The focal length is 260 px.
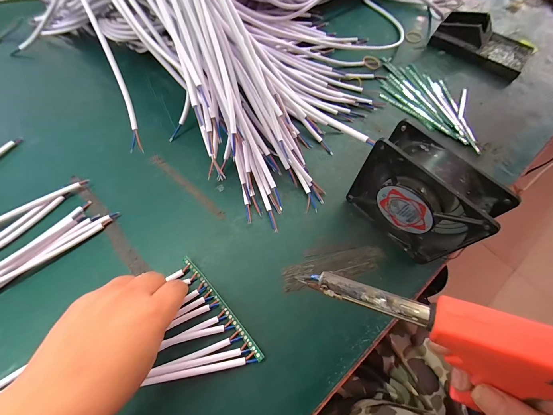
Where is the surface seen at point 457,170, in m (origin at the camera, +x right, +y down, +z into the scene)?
(0.153, -0.031, 0.213)

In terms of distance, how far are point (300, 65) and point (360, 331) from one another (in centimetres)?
39.7

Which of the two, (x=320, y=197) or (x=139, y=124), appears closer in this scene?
(x=320, y=197)

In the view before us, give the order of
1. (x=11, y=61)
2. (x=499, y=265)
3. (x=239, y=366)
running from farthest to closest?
(x=499, y=265)
(x=11, y=61)
(x=239, y=366)

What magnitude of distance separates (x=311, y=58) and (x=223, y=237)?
1.117ft

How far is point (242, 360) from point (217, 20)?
0.357 m

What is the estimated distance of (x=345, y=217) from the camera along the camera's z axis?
326mm

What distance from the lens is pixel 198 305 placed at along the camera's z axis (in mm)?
273

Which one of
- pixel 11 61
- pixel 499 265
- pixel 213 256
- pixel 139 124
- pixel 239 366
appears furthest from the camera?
pixel 499 265

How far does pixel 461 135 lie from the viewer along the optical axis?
374 mm

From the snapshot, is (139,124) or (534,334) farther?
(139,124)

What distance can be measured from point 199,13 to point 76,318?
0.300m

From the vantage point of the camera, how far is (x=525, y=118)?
379 mm

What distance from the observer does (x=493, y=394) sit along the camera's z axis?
0.568 feet

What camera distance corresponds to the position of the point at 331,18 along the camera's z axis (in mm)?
516

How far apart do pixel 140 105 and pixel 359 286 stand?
404mm

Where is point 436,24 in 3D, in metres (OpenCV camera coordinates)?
(0.295, -0.335, 0.464)

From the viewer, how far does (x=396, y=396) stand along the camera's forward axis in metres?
0.348

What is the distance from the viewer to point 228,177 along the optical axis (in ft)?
1.135

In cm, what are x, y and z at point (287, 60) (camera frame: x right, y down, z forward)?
(1.8, -23.8, 41.6)

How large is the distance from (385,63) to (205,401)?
548mm

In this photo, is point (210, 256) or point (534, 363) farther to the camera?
point (210, 256)

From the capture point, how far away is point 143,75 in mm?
430
